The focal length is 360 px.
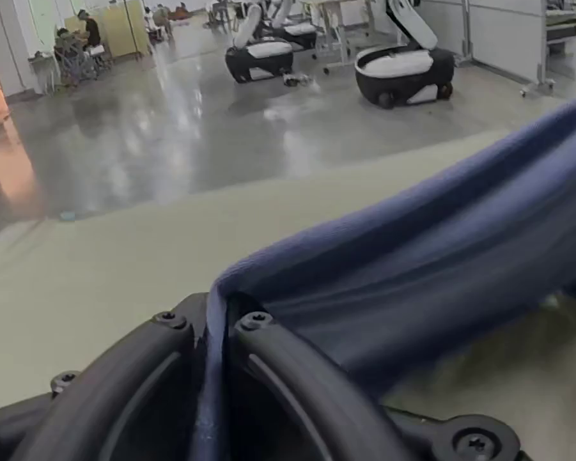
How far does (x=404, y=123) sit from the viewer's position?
2.254 meters

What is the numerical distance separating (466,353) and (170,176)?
2.002 meters

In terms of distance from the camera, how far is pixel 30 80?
5157 mm

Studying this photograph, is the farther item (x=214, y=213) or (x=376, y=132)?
(x=376, y=132)

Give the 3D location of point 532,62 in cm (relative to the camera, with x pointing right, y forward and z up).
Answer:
(198.1, 225.2, 112.6)

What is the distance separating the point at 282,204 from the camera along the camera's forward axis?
85.3 cm

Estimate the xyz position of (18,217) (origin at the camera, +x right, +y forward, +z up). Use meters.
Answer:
(-1.707, 1.903, -0.003)

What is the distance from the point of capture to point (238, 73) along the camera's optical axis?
3.483 meters

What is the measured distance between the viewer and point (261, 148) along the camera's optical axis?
2.280 meters

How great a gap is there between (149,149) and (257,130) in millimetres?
853

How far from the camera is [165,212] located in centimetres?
88.2

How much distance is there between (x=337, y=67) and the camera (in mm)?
3567

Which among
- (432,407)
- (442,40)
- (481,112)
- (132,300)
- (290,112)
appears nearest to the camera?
(432,407)

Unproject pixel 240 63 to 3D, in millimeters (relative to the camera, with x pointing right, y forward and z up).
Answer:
(-461, 3405, 1694)

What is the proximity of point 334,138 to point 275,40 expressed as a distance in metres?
1.929

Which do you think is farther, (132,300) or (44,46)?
(44,46)

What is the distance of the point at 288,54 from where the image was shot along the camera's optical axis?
3.432 m

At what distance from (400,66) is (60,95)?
548.5 centimetres

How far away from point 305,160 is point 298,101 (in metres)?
1.068

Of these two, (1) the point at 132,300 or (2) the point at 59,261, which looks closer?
(1) the point at 132,300

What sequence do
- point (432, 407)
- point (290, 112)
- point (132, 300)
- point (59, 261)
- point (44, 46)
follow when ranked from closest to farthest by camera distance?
1. point (432, 407)
2. point (132, 300)
3. point (59, 261)
4. point (290, 112)
5. point (44, 46)

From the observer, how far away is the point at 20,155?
114.02 inches

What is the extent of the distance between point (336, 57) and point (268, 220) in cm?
371.9
